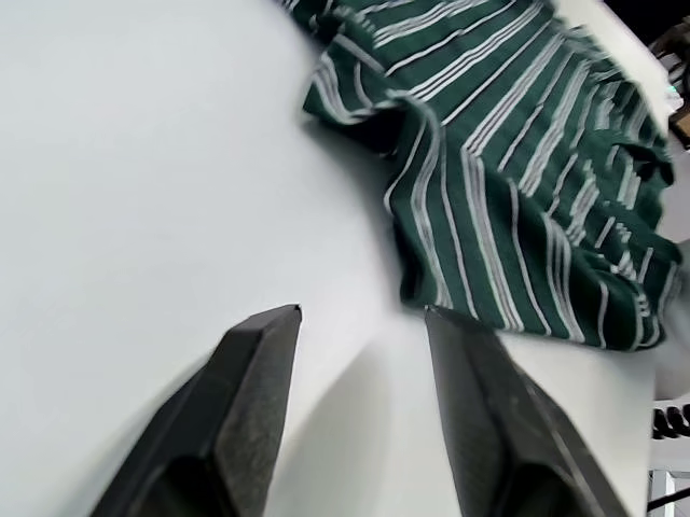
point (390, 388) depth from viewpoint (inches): 5.0
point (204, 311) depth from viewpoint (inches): 4.3
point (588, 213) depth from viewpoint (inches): 9.3
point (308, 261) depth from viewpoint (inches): 5.2
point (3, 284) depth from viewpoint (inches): 3.5
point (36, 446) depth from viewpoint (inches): 3.1
